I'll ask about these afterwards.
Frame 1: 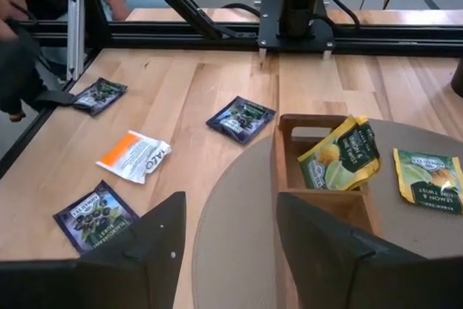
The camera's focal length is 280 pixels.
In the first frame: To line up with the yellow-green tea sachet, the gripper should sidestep right.
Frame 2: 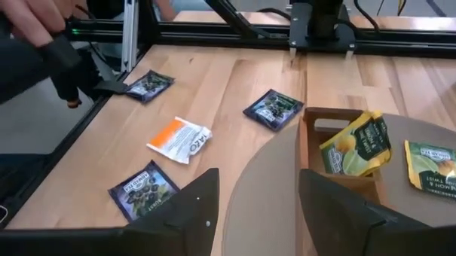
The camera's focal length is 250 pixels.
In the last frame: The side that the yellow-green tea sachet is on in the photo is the right.
